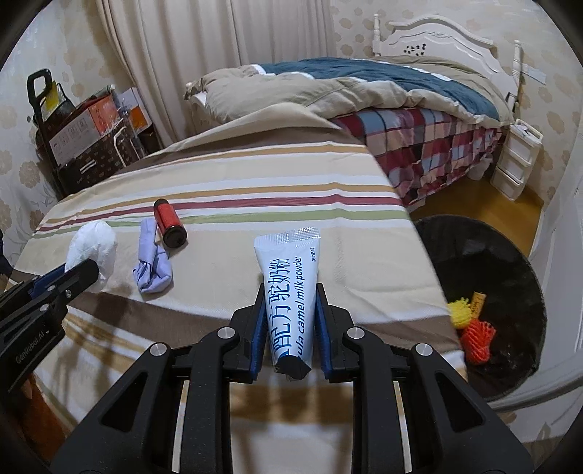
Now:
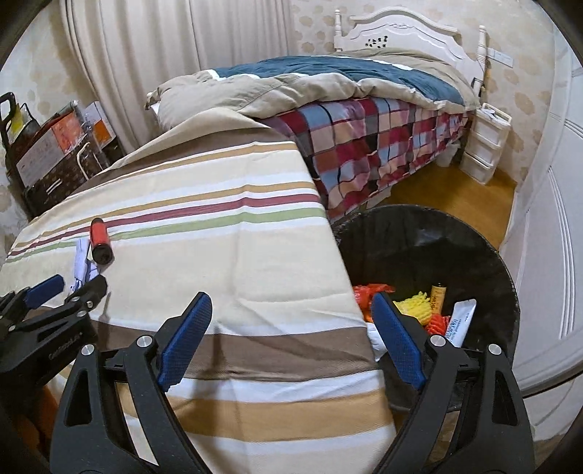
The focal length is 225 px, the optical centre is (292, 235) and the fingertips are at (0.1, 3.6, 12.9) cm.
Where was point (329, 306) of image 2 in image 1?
[425, 297]
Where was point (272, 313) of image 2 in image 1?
[381, 302]
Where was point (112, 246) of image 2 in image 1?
[185, 229]
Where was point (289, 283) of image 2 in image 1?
[391, 276]
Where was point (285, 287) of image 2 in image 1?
[388, 280]
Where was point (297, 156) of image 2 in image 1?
[373, 160]
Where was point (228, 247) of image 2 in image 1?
[329, 240]
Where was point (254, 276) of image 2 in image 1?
[360, 268]
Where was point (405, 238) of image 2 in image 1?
[454, 246]
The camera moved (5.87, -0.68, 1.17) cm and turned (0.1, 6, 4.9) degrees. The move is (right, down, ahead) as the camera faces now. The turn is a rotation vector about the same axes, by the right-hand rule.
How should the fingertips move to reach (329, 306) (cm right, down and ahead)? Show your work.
Same point in image 1: (425, 297)
Lens distortion: too large to triangulate
Estimated depth ≈ 12.9 cm
Right of the camera ≈ 2.2 cm
Down from the camera ≈ 4.2 cm
Offset = (right, down, depth) - fingertips = (2.2, 4.2, 12.9) - (0.1, 3.6, 12.9) = (2.1, 0.6, 0.0) cm
Is that point where the fingertips would close? maybe
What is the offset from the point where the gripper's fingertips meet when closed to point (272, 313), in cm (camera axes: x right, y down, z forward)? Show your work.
Same point in image 1: (381, 302)
Lens distortion: too large to triangulate
Estimated depth ≈ 12.8 cm
Right of the camera ≈ -1.2 cm
Down from the camera ≈ 4.6 cm
Offset = (right, down, depth) - fingertips = (-1.2, 4.6, 12.8) - (0.1, 3.6, 12.9) = (-1.3, 1.0, -0.1) cm
Is that point where the fingertips would close? yes
